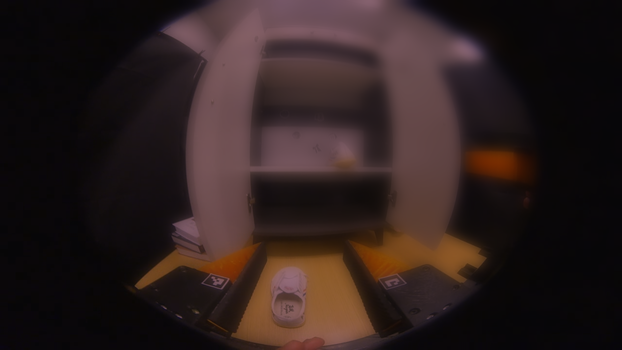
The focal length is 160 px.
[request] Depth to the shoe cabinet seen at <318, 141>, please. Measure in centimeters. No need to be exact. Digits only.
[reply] 68
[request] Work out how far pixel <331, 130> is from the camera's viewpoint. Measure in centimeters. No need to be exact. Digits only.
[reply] 68
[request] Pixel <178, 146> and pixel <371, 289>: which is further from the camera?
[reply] pixel <178, 146>
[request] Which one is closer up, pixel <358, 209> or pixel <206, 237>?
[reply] pixel <206, 237>
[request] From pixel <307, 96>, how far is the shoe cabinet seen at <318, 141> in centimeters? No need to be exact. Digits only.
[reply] 25
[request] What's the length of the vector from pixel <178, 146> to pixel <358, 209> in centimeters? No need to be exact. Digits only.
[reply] 99
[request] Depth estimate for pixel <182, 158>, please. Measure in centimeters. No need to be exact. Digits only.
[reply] 66
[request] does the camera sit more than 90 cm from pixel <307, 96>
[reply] Nope
